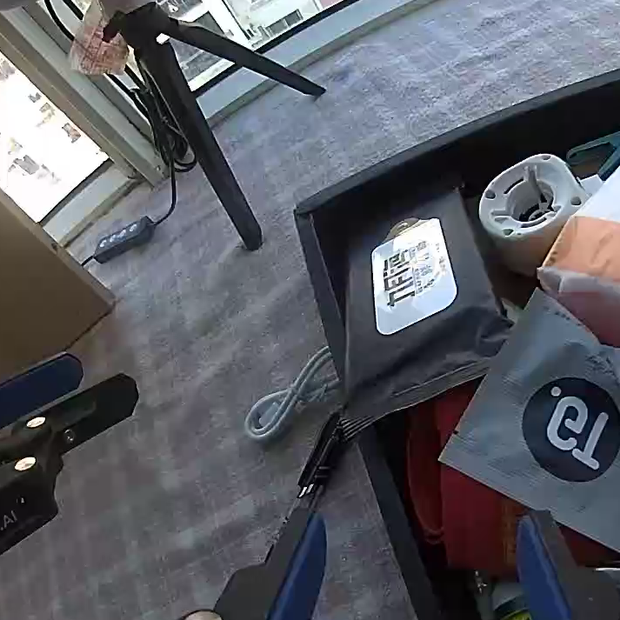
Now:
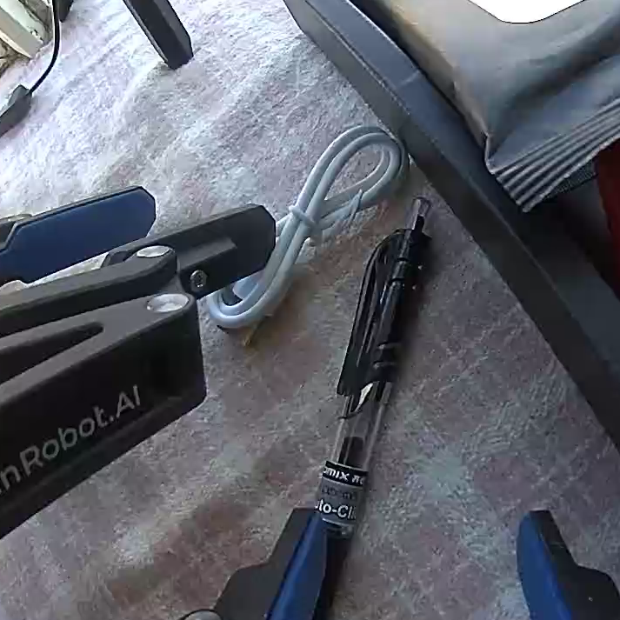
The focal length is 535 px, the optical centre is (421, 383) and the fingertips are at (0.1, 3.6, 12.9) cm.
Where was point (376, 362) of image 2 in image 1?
[315, 474]
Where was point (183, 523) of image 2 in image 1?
[214, 531]
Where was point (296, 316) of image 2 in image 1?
[290, 440]
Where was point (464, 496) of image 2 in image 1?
[347, 547]
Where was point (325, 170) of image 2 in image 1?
[311, 368]
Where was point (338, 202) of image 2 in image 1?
[316, 385]
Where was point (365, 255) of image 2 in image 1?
[326, 415]
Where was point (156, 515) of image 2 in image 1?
[201, 524]
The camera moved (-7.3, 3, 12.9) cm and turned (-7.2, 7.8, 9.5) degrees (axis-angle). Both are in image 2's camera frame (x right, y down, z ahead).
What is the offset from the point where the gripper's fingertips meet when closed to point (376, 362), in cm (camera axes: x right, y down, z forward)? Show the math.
Same point in image 1: (315, 474)
Lens distortion: small
Corrected for the turn = (315, 474) rotated by (7.2, -7.8, -9.5) degrees = (251, 431)
Shift in x = 251 - 376 = -125 px
Pixels from centre = 251 - 421 = -170 px
Depth = (focal length * move right - pixels from centre * move ahead) / shift = (535 * (-7.3) - (-170) * 12.9) / (-125) = (-3905.5 - (-2193)) / (-125) = -1712.5 / (-125) = 13.7 cm
Right of the camera = (x - centre x) * depth / focal length = (376 - 421) * 13.7 / 535 = -1.2 cm
Down from the camera = (y - centre y) * depth / focal length = (362 - 383) * 13.7 / 535 = -0.5 cm
From the fingertips = (right, down, depth) - fingertips = (-1.2, -0.5, 13.7) - (0.1, 3.6, 12.9) = (-1.3, -4.1, 0.8) cm
If I closed now, would that point be between the fingertips? no
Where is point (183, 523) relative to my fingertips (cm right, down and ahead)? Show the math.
Same point in image 1: (214, 531)
Lens distortion: too large to triangulate
Estimated depth ~ 14.7 cm
Right of the camera ~ -7.2 cm
Down from the camera ~ 4.2 cm
From the fingertips = (right, down, depth) - fingertips = (-7.2, 4.2, 14.7) - (0.1, 3.6, 12.9) = (-7.3, 0.6, 1.8) cm
If I closed now, would that point be between the fingertips? no
